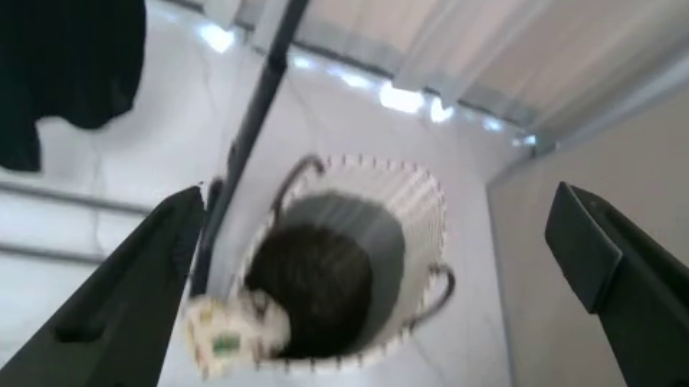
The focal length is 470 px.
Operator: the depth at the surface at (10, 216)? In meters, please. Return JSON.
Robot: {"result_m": 1.025}
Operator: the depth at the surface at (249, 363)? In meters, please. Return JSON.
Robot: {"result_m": 0.694}
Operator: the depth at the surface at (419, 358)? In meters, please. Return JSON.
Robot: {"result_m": 1.267}
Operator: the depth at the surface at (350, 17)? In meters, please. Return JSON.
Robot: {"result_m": 1.458}
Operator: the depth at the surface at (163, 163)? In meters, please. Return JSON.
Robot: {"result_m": 1.217}
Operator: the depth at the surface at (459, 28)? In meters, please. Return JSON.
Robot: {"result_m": 1.433}
